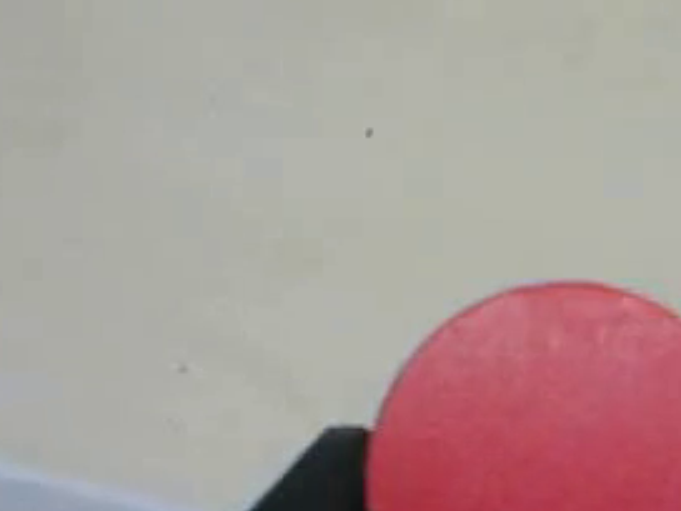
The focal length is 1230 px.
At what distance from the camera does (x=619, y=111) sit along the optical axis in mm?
358

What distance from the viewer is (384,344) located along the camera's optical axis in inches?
13.03

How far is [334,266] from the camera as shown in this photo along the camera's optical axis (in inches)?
13.45

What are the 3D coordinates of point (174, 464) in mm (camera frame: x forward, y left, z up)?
(321, 41, -52)

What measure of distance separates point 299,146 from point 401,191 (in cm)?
3.3

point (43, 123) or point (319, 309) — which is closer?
point (319, 309)

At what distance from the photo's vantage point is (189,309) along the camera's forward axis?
0.34 metres

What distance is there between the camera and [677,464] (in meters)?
0.10

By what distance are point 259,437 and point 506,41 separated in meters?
0.14

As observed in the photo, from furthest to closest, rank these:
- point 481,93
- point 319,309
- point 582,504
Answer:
1. point 481,93
2. point 319,309
3. point 582,504

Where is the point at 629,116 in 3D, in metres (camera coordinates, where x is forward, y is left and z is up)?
(0.357, -0.085, 0.041)

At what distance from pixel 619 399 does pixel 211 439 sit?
23.0 cm

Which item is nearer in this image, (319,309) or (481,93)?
(319,309)

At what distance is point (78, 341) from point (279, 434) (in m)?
0.06

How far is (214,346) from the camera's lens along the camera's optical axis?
1.096ft

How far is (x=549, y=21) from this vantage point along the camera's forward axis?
37.3 centimetres

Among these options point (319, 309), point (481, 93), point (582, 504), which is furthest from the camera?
point (481, 93)

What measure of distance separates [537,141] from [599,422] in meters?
0.26

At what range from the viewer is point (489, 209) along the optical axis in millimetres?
346

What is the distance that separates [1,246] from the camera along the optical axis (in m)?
0.35

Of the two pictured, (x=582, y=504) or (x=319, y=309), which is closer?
(x=582, y=504)

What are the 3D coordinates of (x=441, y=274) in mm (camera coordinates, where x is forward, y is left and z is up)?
(338, -28, -5)

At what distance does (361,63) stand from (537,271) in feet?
0.28
